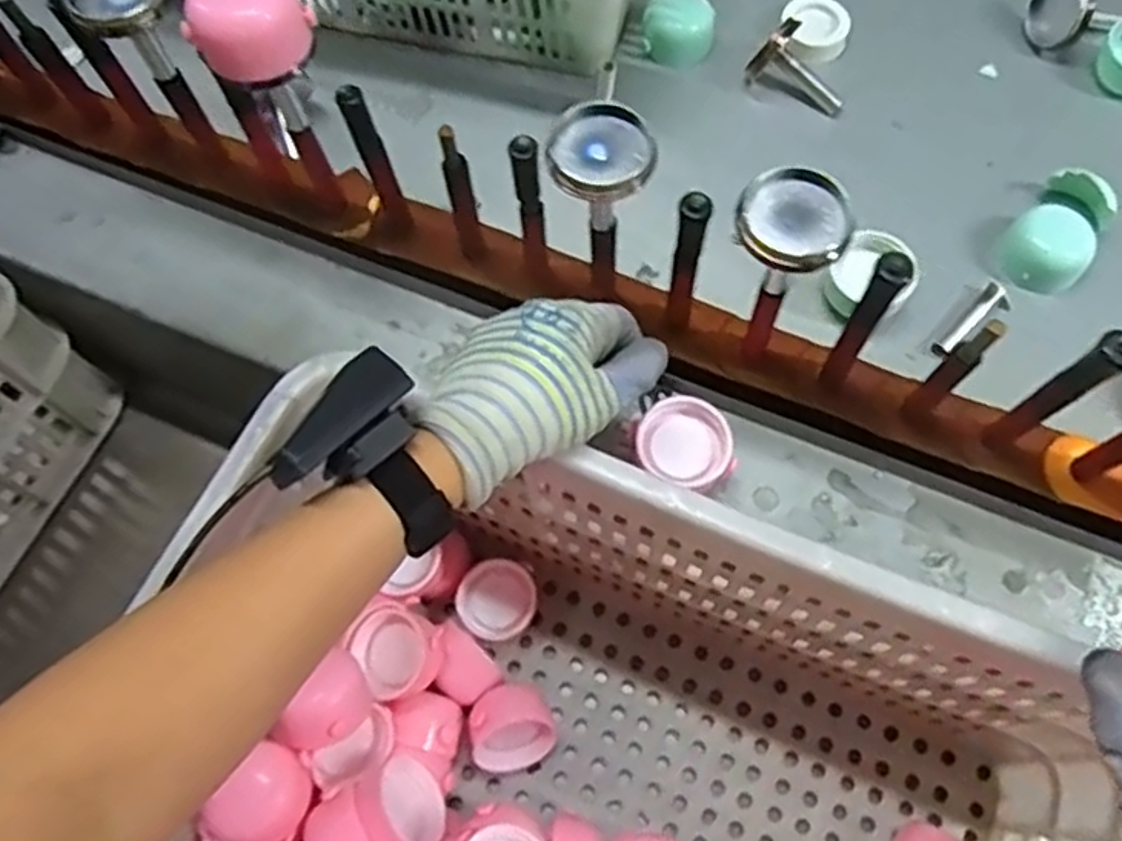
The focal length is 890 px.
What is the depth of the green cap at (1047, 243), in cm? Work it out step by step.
Edges: (997, 249), (1098, 249)
Actual span ≈ 7.2 cm
Span in pixels = 1098 - 997 = 101 px
Depth = focal length · actual span / span in pixels = 890 · 7.2 / 101 = 63.4 cm
